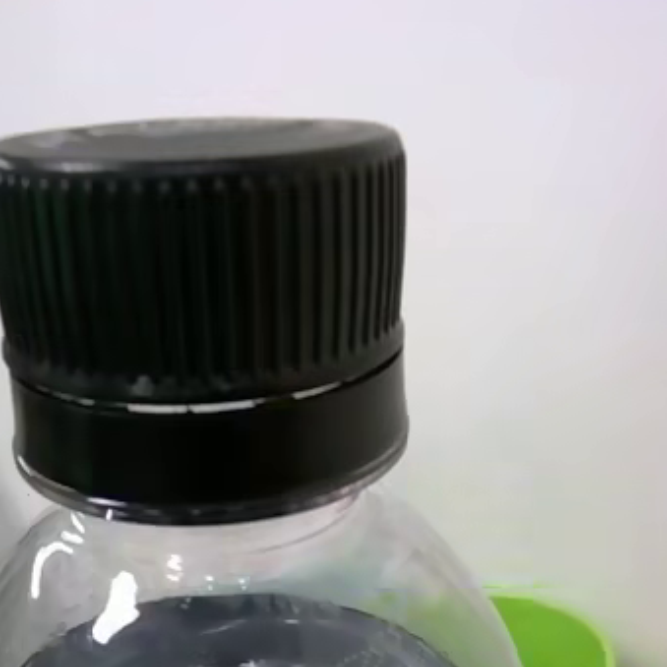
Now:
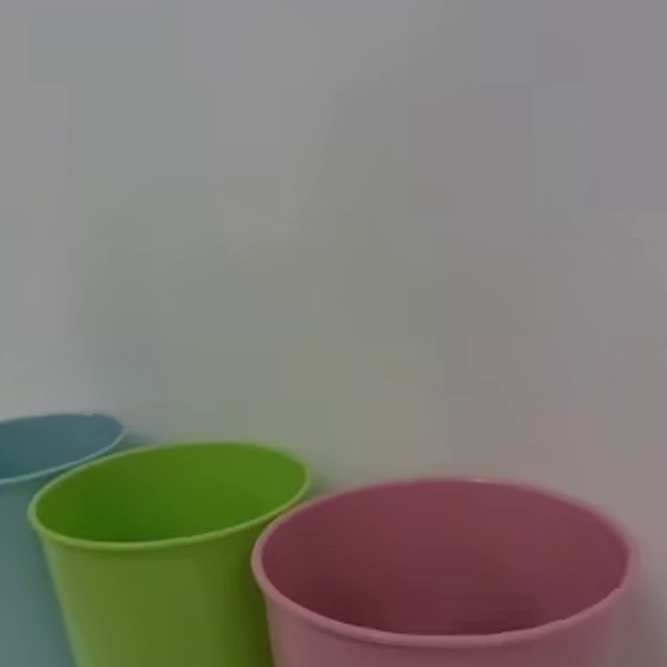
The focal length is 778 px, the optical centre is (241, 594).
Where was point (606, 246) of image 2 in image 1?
out of view
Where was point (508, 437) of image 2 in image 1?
out of view
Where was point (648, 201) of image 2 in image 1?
out of view
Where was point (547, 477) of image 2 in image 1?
out of view
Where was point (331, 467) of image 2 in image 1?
[622, 634]
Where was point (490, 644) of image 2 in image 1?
out of view
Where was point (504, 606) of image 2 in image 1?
out of view
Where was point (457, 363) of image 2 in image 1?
out of view
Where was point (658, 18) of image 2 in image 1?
out of view
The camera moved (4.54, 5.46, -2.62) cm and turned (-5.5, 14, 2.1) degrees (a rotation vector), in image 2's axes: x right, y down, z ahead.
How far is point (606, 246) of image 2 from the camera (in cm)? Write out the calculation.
In image 1: out of view, so can't triangulate
Depth ≈ 33.8 cm
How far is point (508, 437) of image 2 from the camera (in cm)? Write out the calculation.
In image 1: out of view, so can't triangulate
Depth ≈ 40.5 cm
